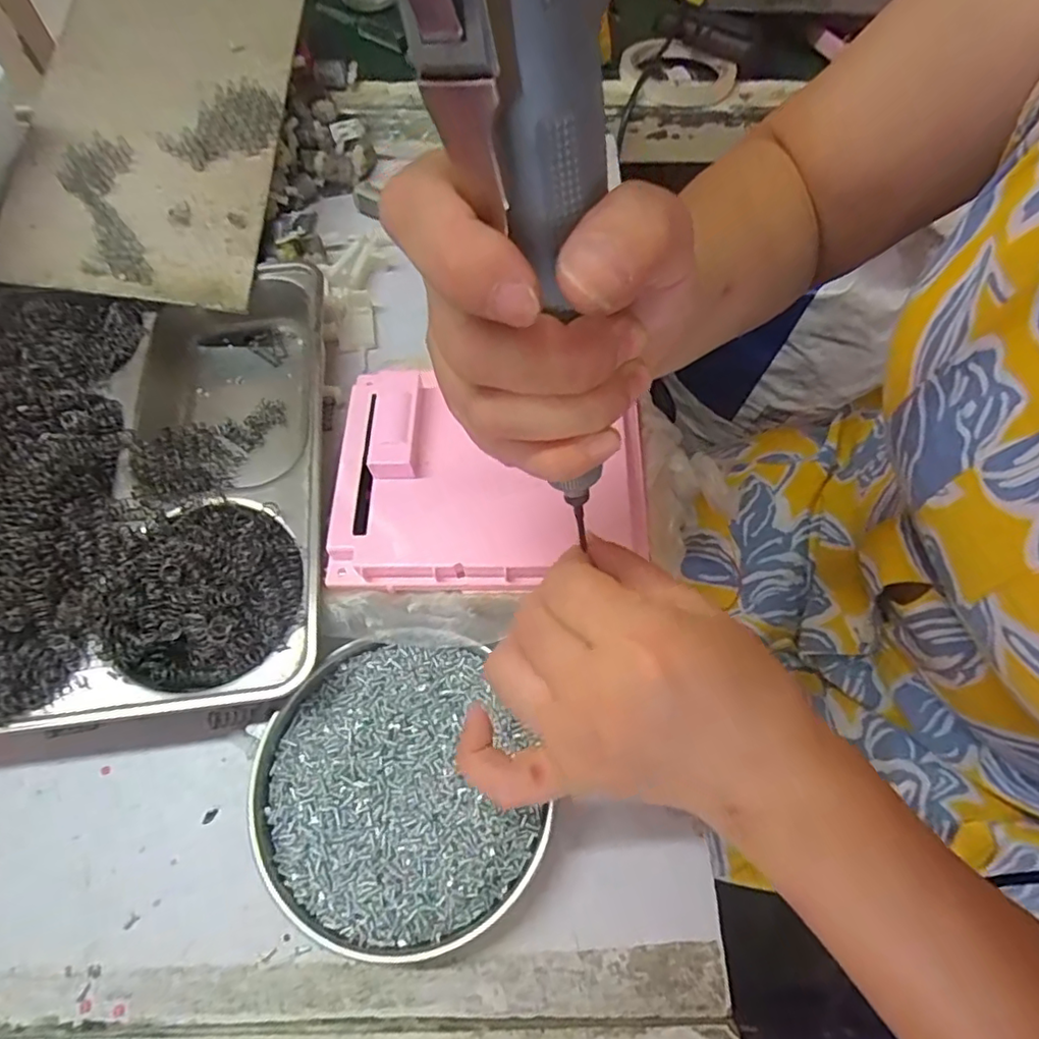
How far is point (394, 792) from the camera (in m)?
0.27
